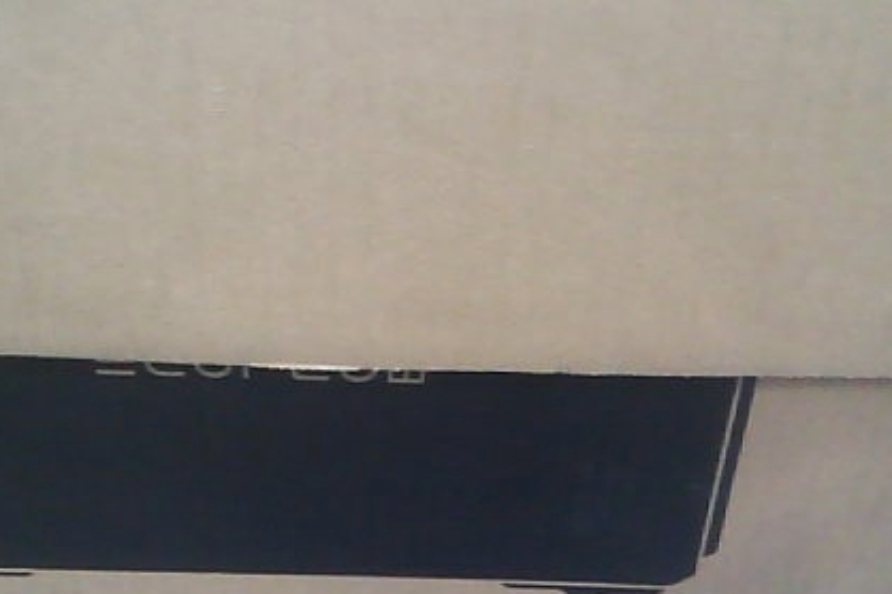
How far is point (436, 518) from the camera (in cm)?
29.3
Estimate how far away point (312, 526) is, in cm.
29.3
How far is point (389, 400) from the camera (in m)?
0.273
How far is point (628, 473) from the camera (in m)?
0.283
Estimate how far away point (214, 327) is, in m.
0.245
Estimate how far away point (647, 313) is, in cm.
24.5
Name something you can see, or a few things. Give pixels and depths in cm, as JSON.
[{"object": "large brown cardboard box", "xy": [214, 291], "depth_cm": 24.0}]
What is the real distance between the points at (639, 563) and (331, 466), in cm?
9.2
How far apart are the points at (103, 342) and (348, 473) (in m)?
0.074
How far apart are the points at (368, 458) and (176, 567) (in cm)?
6.6
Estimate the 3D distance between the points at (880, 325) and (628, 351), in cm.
6.0
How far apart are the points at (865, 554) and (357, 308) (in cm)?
16.4
